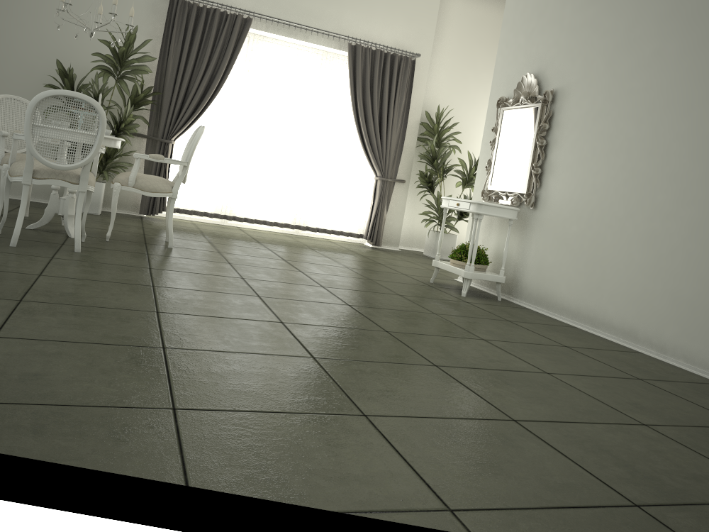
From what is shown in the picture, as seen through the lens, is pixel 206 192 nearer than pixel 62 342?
No

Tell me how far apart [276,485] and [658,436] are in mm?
1597

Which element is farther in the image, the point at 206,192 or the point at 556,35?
the point at 206,192

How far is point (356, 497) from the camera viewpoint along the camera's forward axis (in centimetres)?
156

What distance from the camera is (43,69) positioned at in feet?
22.5

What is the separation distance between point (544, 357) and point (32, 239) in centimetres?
356

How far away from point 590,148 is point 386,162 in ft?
12.2

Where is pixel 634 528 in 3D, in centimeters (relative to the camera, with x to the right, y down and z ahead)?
(71, 66, 166)

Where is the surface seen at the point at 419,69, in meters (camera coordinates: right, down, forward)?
(0.89, -2.70, 8.38)

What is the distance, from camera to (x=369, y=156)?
8.08m

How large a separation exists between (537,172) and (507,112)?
82cm

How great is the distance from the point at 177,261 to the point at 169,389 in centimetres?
268

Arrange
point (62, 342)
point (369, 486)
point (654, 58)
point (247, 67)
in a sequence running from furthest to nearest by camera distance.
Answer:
point (247, 67) > point (654, 58) > point (62, 342) > point (369, 486)

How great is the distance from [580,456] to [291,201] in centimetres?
636

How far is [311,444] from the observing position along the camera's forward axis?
5.98 ft

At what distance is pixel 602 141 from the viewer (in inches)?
182

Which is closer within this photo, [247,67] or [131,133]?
[131,133]

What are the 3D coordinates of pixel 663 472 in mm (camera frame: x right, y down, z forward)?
(990, 654, 2078)

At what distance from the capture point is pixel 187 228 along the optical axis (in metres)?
6.93

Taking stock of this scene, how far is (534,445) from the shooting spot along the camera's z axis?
2118 millimetres

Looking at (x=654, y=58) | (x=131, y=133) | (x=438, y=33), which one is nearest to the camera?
(x=654, y=58)

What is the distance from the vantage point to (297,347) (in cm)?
280

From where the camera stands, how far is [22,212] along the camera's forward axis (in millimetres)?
4087
